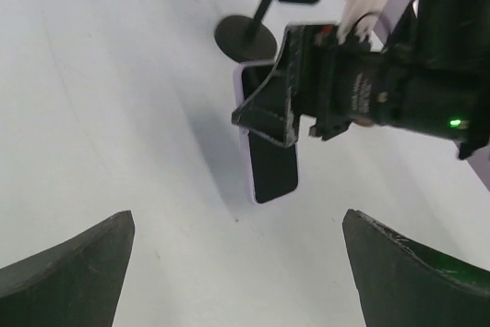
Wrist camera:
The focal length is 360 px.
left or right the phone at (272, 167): right
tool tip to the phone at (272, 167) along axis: 16.2 centimeters
